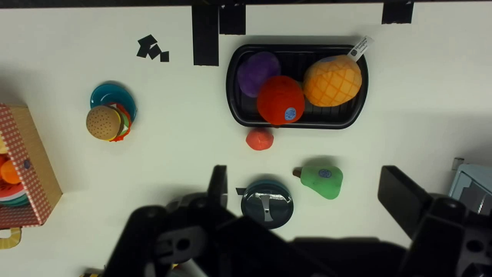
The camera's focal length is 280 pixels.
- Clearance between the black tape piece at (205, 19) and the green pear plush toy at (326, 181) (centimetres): 26.4
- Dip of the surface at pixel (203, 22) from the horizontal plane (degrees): 0
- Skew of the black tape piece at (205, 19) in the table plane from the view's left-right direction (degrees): 88
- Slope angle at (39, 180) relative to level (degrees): 82
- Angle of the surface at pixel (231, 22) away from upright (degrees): 89
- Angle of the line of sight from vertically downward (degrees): 20
